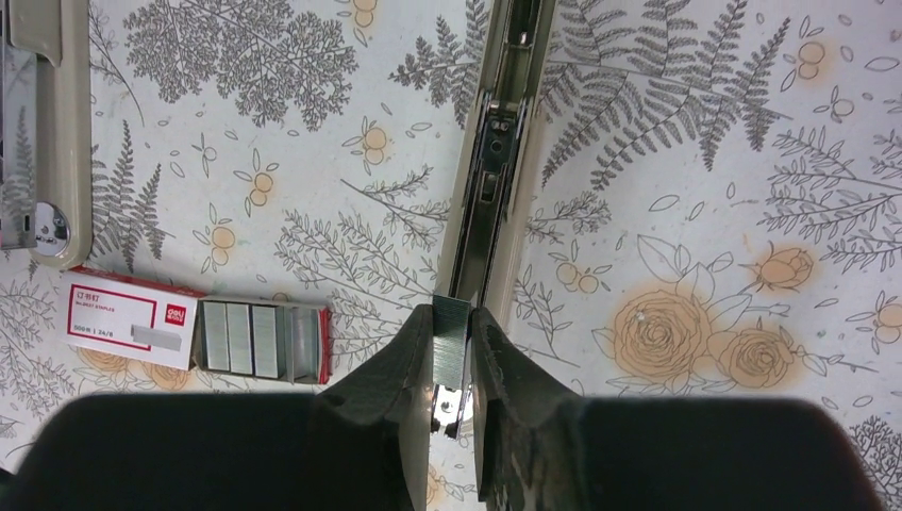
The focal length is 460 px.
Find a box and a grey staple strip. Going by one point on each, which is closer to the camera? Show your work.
Box: pixel (133, 318), depth ~ 22.9 cm
Grey staple strip: pixel (449, 308), depth ~ 14.4 cm
Compare the depths: 14.4 < 22.9
Answer: grey staple strip
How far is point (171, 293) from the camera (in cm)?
22.8
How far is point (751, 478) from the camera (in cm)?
3.0
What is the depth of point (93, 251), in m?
0.246
